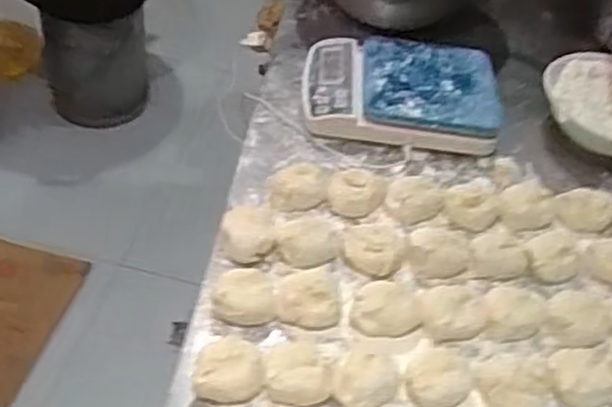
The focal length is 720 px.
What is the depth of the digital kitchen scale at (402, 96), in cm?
82.1
